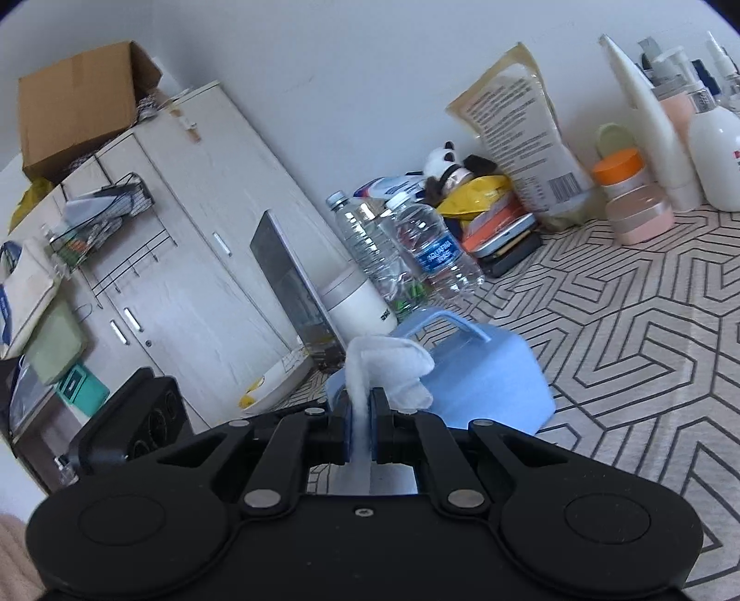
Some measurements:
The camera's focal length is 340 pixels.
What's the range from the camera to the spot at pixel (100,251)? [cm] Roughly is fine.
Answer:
84 cm
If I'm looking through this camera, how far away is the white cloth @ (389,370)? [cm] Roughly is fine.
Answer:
14 cm
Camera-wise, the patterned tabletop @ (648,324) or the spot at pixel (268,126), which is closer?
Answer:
the patterned tabletop @ (648,324)
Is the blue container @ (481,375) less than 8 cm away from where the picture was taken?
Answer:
no
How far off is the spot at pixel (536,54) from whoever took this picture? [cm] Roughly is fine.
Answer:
33 cm
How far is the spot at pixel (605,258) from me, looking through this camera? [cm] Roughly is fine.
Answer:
27 cm
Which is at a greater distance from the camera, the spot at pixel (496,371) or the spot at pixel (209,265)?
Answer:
the spot at pixel (209,265)
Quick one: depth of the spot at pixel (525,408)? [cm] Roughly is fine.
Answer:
17 cm
